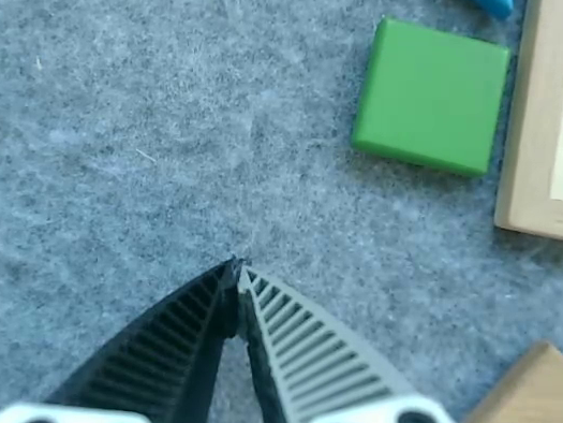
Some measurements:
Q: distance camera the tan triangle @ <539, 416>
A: 12.4 cm.
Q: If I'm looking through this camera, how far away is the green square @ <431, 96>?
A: 12.7 cm.
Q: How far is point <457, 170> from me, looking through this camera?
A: 12.8 cm.
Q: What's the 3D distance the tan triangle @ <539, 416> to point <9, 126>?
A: 15.9 cm.
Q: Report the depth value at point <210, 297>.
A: 11.3 cm.
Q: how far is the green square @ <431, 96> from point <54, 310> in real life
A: 11.5 cm.
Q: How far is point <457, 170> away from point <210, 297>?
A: 7.1 cm.
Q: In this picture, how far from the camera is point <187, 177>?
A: 13.3 cm.
